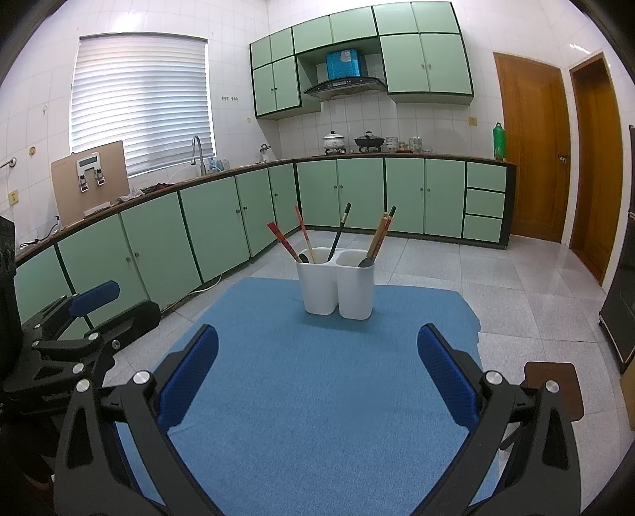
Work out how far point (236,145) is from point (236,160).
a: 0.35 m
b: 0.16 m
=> b: 0.16 m
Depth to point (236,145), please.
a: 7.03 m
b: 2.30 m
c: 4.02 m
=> b: 2.30 m
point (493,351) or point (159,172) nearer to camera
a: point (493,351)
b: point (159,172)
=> a: point (493,351)
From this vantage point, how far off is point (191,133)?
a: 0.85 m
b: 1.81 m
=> b: 1.81 m
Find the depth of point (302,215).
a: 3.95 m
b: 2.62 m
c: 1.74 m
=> b: 2.62 m
